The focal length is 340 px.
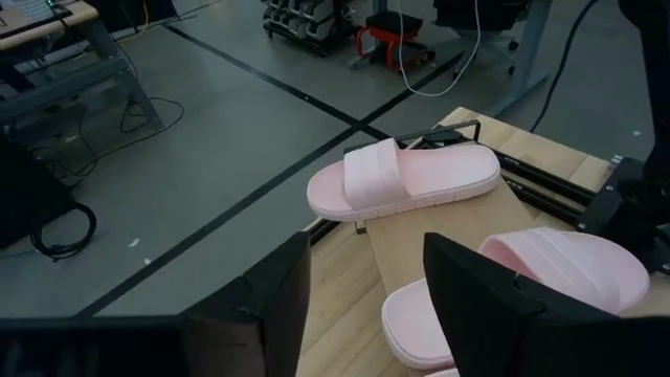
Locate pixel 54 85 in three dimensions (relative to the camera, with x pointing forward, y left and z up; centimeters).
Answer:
(199.5, 168.0, 63.2)

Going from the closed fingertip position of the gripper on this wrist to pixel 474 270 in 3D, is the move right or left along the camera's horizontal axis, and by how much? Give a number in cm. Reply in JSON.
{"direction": "right", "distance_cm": 2.1}

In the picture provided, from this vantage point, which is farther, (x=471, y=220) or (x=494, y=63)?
(x=494, y=63)

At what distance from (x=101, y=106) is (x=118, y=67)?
915 millimetres

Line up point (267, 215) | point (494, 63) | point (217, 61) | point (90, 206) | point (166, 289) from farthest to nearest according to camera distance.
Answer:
1. point (217, 61)
2. point (494, 63)
3. point (90, 206)
4. point (267, 215)
5. point (166, 289)

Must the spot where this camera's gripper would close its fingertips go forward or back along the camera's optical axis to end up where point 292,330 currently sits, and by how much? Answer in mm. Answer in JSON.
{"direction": "back", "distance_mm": 28}

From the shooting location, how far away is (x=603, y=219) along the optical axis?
515 millimetres

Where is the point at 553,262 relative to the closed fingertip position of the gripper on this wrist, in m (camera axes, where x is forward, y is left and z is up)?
(0.191, -0.183, -0.044)

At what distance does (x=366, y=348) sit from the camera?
46.8 cm

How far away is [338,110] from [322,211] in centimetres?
205.7

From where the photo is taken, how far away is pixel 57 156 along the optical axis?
2419 millimetres

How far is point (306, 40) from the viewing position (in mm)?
3046

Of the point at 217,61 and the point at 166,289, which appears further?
the point at 217,61

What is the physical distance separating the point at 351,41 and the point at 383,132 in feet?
4.741

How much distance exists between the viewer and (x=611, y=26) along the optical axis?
2.645 metres

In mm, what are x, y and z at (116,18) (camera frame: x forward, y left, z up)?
(3615, 2379, 1867)

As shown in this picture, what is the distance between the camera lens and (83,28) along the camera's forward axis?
200.7 cm

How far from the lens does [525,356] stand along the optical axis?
5.9 centimetres

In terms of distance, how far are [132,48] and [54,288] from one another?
3.086m

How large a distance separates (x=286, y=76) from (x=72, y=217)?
1809 mm

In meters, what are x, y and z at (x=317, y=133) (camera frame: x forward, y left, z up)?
(2.229, 0.129, 0.381)

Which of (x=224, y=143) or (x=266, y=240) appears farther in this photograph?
(x=224, y=143)

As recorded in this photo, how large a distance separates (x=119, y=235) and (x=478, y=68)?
261.5cm

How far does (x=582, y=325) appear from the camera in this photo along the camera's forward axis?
0.047 metres

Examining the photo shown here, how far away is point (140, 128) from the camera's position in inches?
100.91

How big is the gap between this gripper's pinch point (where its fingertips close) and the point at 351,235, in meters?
0.499

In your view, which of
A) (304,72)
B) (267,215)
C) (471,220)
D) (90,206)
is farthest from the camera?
(304,72)
